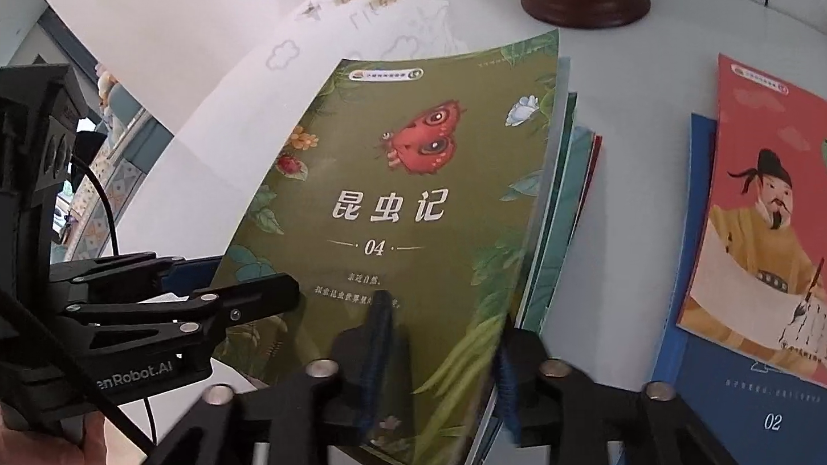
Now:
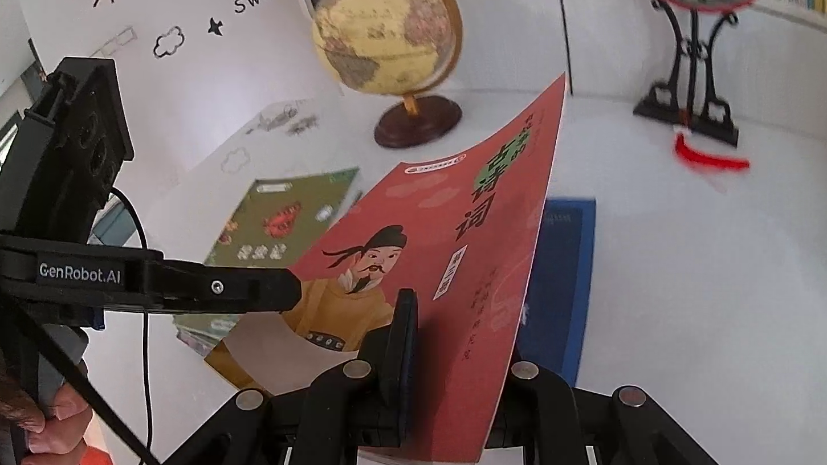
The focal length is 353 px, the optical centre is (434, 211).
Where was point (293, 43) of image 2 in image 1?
out of view
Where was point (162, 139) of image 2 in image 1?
[194, 42]
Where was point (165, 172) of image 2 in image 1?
[199, 77]
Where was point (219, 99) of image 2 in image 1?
out of view
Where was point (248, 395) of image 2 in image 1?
on the gripper
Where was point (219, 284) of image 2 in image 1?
on the gripper
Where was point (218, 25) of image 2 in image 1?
out of view
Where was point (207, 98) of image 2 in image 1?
out of view
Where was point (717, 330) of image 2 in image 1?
out of view
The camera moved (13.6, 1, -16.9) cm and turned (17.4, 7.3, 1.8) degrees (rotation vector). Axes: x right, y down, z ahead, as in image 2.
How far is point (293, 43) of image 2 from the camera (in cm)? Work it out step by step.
Match in image 1: out of view, so can't triangulate
Estimated depth ≈ 170.0 cm
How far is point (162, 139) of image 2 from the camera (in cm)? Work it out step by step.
Match in image 1: (194, 42)
Lens distortion: too large to triangulate
Estimated depth ≈ 120.2 cm
